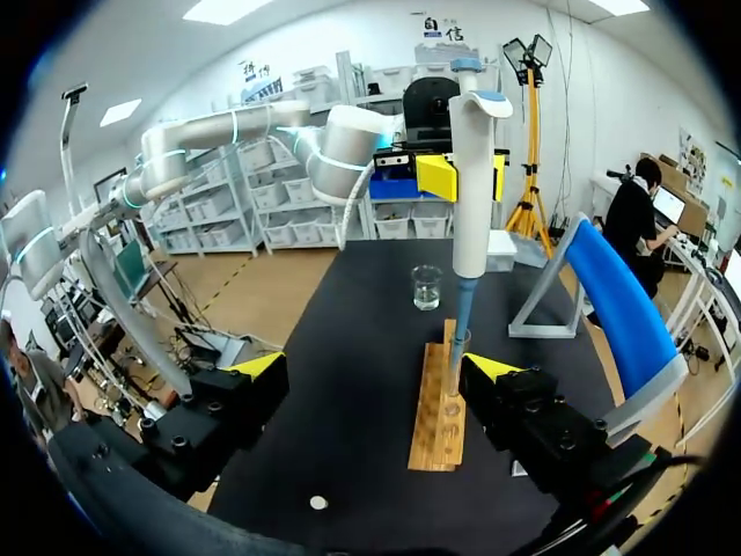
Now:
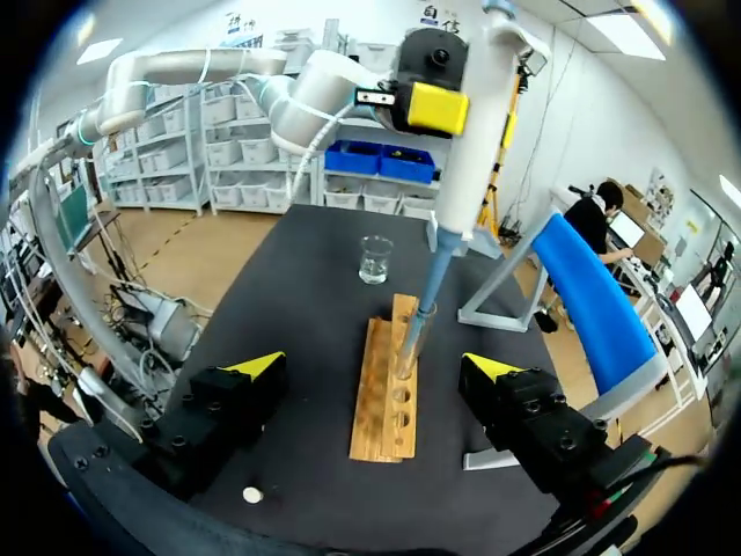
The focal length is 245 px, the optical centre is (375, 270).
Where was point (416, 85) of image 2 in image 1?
[417, 156]
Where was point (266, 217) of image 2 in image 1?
[322, 251]
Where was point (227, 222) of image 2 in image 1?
[284, 260]
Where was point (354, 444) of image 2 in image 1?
[412, 456]
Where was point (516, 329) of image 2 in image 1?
[565, 336]
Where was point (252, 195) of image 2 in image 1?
[305, 232]
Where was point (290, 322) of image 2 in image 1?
[353, 353]
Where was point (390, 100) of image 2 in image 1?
[405, 160]
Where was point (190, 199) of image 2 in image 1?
[243, 242]
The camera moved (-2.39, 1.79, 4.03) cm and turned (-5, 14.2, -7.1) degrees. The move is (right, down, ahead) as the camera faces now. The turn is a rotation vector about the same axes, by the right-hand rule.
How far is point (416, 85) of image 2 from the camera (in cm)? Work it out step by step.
Match in image 1: (417, 156)
Lens distortion: too large to triangulate
Depth ≈ 11.1 cm
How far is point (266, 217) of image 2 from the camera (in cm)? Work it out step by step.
Match in image 1: (322, 251)
Lens distortion: too large to triangulate
Depth ≈ 215.7 cm
